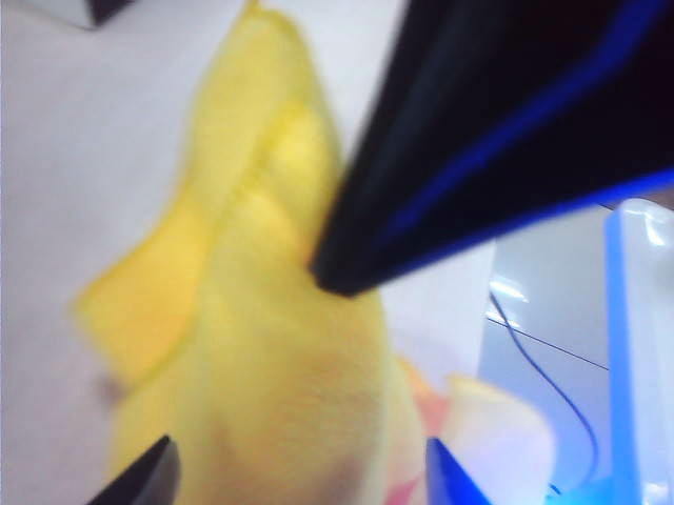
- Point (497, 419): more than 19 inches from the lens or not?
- No
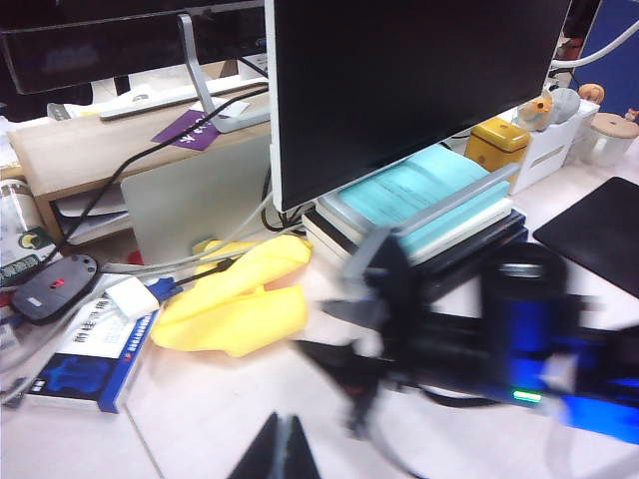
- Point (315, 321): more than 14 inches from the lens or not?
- Yes
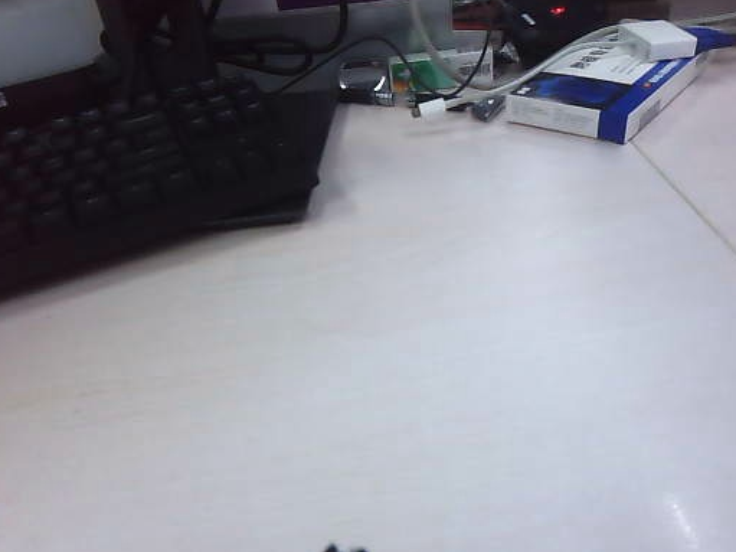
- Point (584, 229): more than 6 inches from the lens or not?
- Yes
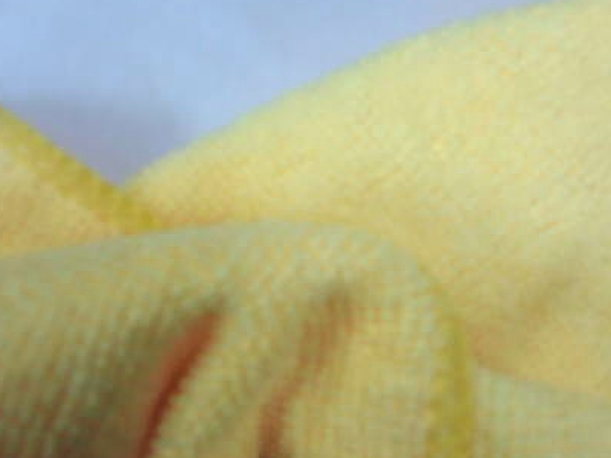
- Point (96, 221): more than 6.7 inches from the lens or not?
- No
